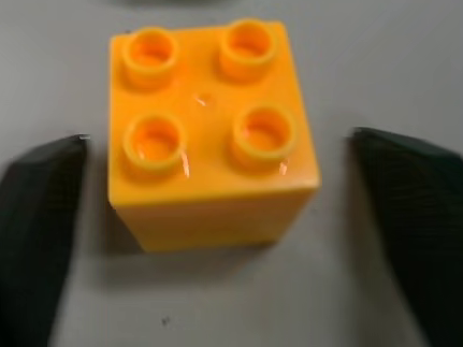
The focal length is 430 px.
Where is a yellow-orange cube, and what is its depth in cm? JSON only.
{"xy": [208, 133], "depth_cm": 7.5}
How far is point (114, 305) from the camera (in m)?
0.090
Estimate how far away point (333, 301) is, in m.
0.088
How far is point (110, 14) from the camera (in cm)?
13.0
